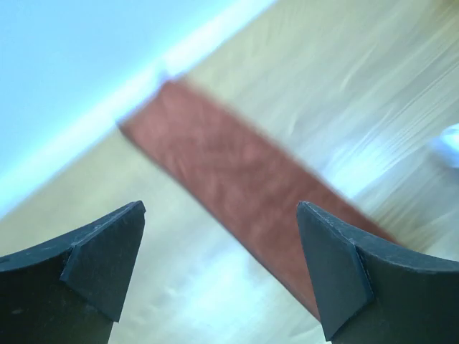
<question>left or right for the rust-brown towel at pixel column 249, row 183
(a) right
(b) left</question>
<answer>a</answer>
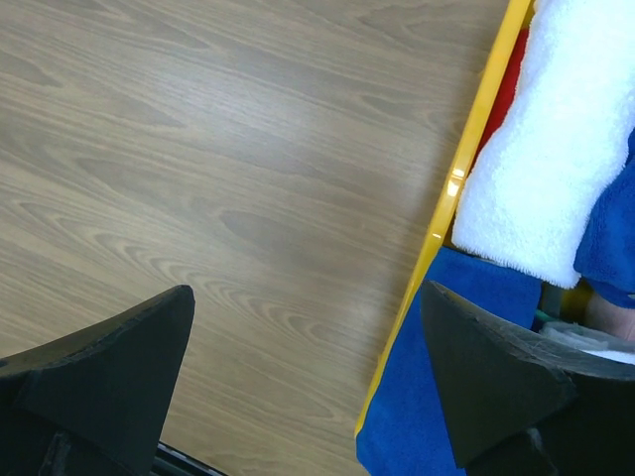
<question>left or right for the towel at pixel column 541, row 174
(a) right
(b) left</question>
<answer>a</answer>
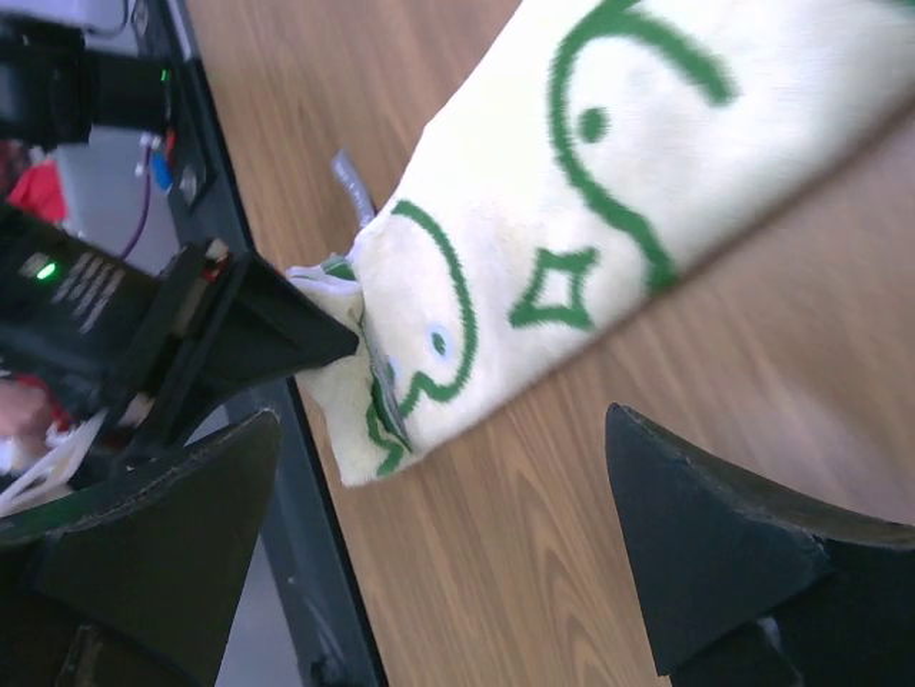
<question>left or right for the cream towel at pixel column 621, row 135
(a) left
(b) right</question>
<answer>b</answer>
